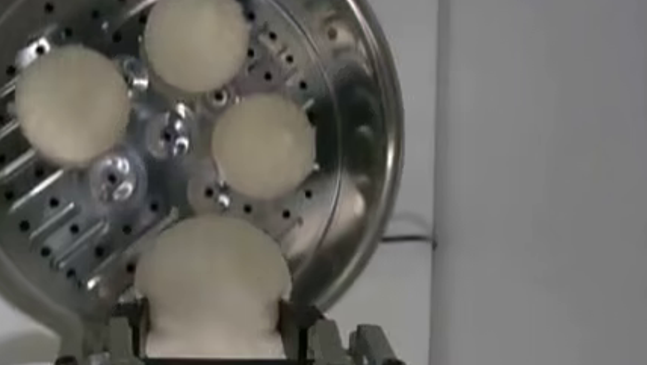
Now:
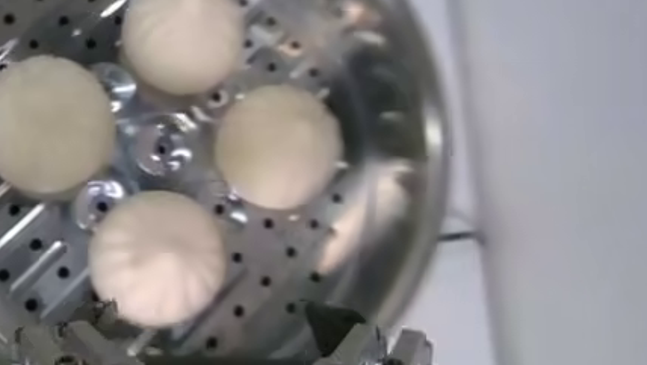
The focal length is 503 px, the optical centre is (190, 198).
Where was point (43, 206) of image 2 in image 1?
[62, 171]
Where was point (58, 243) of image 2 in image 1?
[72, 204]
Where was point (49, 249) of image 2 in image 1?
[64, 208]
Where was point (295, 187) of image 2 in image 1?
[274, 182]
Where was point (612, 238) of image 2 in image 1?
[536, 255]
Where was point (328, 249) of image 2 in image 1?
[295, 237]
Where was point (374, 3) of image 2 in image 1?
[360, 35]
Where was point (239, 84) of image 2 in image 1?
[239, 88]
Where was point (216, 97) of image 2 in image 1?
[219, 97]
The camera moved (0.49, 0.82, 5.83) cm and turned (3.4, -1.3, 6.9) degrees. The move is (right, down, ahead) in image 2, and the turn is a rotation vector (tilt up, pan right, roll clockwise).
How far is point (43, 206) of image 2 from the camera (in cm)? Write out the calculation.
Same point in image 1: (62, 171)
Lens distortion: small
With the camera's turn undone = (62, 171) rotated by (-3.4, 1.3, -6.9) degrees = (74, 216)
Shift in x = 74 - 43 = 31 px
Pixels from centre = 74 - 190 = -116 px
Depth = (focal length × move right - pixels from centre × move ahead) / shift = (503 × 0.49 - (-116) × 5.83) / 31 = (246.47 - (-676.28)) / 31 = 922.75 / 31 = 29.8 cm
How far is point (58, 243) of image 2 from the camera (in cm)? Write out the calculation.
Same point in image 1: (72, 204)
Lens distortion: small
With the camera's turn undone = (72, 204) rotated by (-3.4, 1.3, -6.9) degrees = (87, 247)
Shift in x = 87 - 58 = 29 px
Pixels from centre = 87 - 190 = -103 px
Depth = (focal length × move right - pixels from centre × move ahead) / shift = (503 × 0.49 - (-103) × 5.83) / 29 = (246.47 - (-600.49)) / 29 = 846.96 / 29 = 29.2 cm
